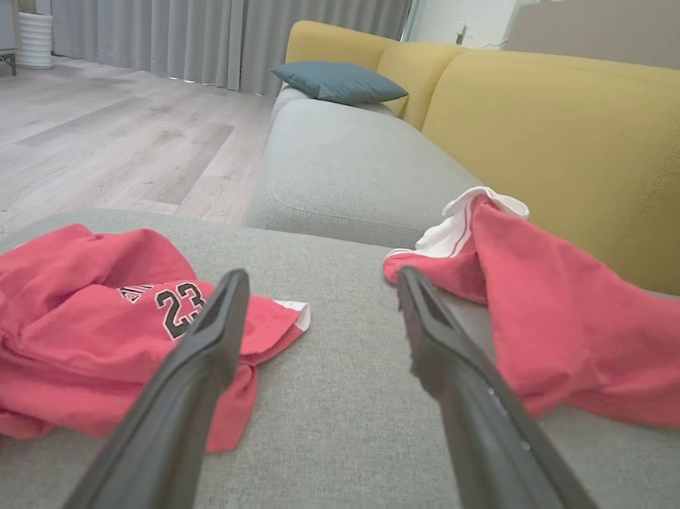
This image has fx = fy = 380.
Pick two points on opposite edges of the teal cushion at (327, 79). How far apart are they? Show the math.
Physical size ~ 64.5 cm
Opposite edges: (273, 69), (406, 95)
Size in pixels = sqrt((406 - 273)**2 + (95 - 69)**2) = 136 px
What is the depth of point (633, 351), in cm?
26.5
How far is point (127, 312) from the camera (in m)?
0.211
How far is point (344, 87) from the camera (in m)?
1.601
